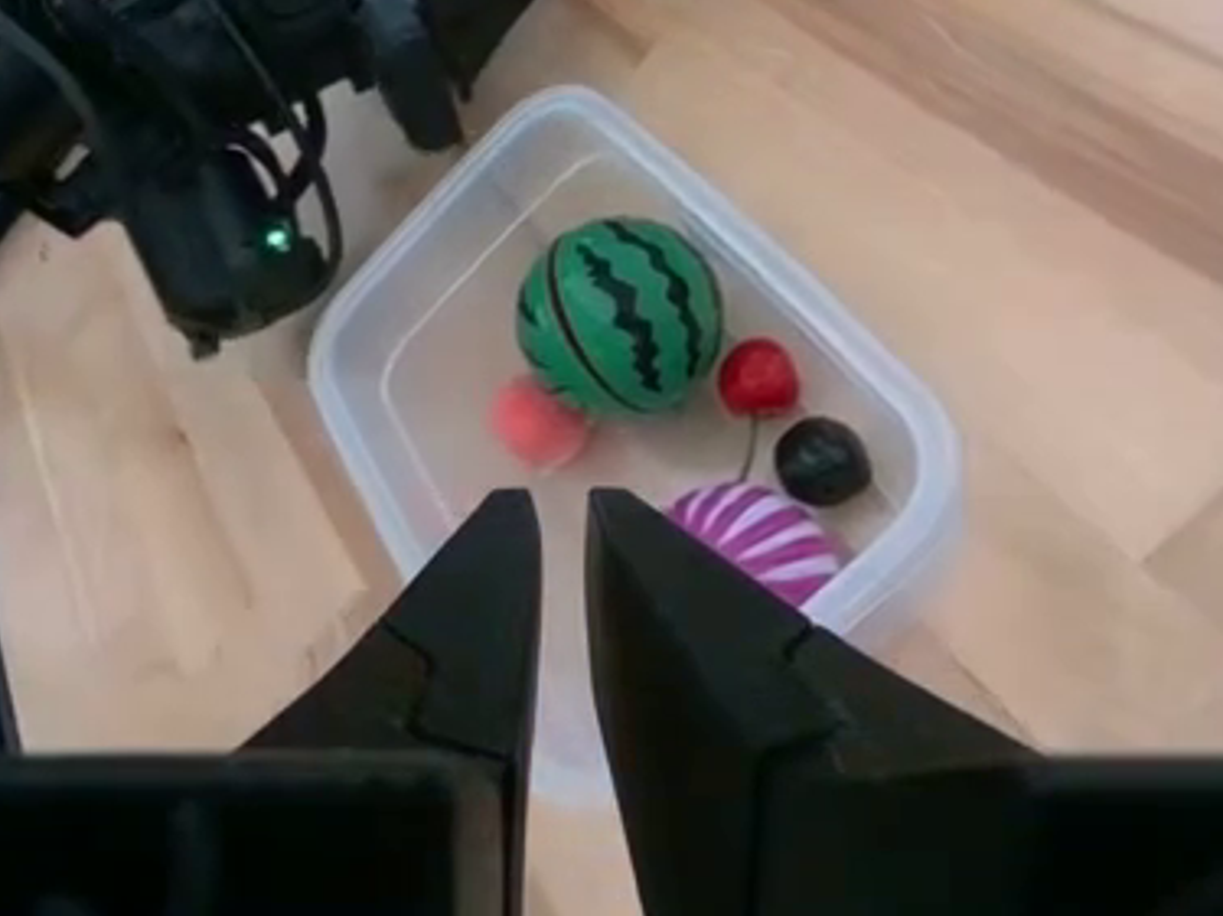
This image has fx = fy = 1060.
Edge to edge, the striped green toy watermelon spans 2.2 inches.
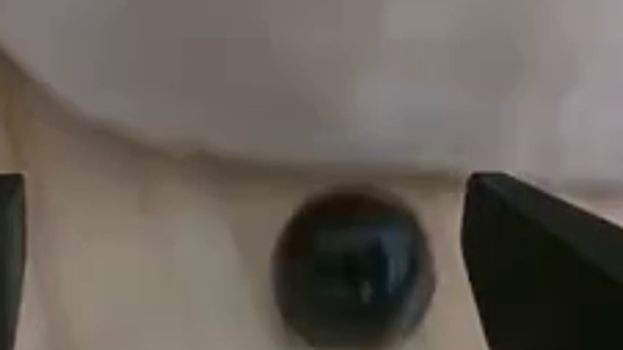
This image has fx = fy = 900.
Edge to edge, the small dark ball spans 0.9 inches.
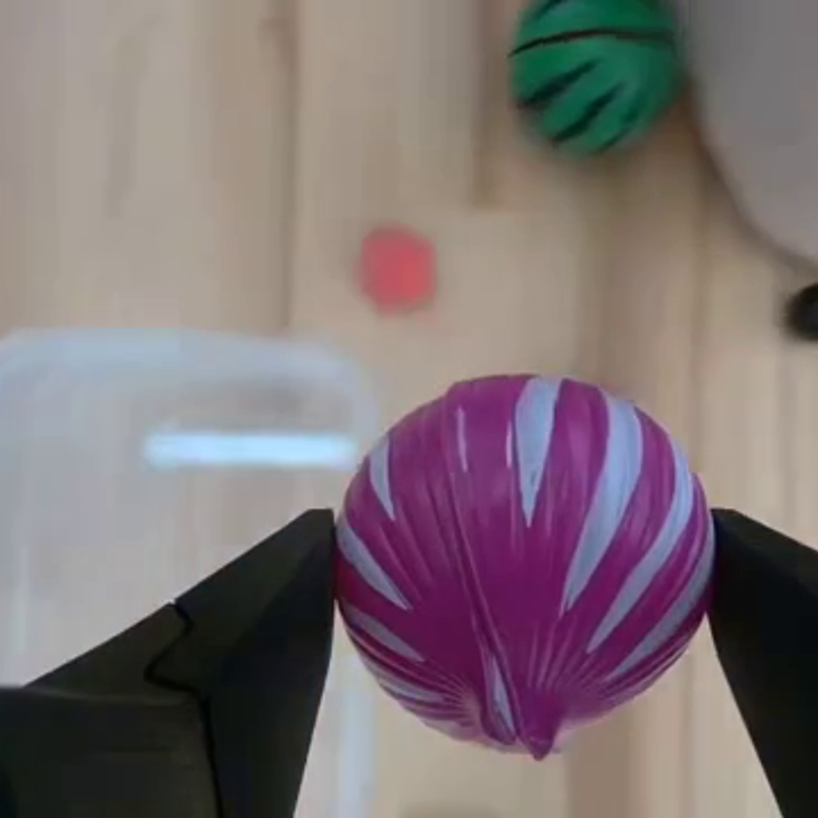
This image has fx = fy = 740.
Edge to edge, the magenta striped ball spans 1.9 inches.
